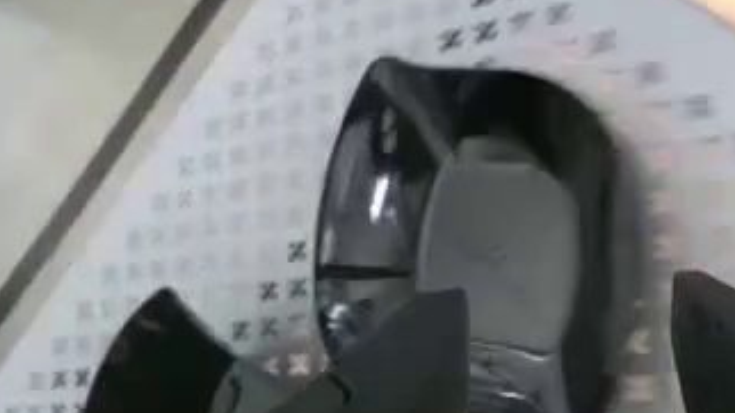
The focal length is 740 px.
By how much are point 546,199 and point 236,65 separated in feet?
0.439

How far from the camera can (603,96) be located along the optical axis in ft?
0.616

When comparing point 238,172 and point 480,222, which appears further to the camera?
point 238,172

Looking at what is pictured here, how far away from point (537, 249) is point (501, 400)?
3.4cm

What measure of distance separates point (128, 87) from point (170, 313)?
5.633 feet

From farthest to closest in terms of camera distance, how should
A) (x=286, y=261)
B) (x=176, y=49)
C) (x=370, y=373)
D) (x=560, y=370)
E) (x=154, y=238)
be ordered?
1. (x=176, y=49)
2. (x=154, y=238)
3. (x=286, y=261)
4. (x=560, y=370)
5. (x=370, y=373)

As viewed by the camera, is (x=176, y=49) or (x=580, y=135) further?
(x=176, y=49)

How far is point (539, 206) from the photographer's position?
0.542 feet

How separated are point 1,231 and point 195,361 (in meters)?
1.972

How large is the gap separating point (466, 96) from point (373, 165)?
3.0 centimetres

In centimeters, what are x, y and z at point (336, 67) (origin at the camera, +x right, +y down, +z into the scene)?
(-0.9, -4.4, 23.6)

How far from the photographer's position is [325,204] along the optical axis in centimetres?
19.4

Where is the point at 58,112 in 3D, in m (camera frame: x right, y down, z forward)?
(-0.750, -0.236, 1.966)

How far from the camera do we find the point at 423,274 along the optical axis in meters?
0.177

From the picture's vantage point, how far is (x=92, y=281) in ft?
0.915

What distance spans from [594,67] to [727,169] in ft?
0.147

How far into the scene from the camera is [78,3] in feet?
6.524

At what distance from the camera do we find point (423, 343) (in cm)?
8.3

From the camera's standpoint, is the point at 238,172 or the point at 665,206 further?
the point at 238,172

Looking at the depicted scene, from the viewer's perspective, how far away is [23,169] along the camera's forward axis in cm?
200.0

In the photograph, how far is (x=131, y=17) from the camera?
187.2 cm

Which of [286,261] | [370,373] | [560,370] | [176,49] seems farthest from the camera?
[176,49]

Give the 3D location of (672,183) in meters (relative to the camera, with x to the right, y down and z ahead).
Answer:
(0.076, -0.006, 0.176)
